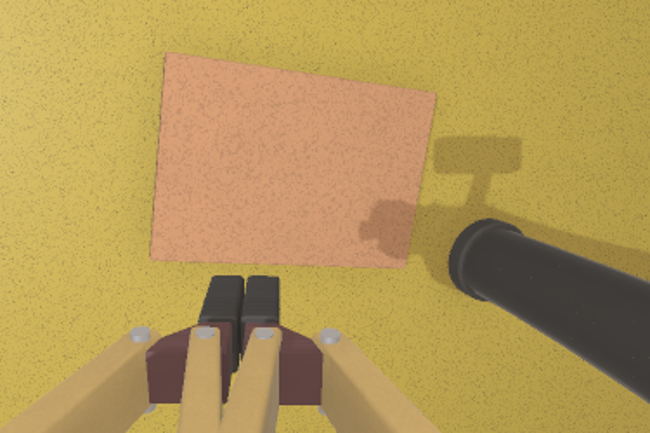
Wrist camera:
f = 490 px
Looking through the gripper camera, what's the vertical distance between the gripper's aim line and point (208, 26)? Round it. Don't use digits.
ten centimetres up

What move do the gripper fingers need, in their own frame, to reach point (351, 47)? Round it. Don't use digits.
eight centimetres right / nine centimetres up / thirty-four centimetres forward

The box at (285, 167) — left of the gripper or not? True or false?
false

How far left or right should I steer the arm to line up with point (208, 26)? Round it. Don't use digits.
five centimetres left

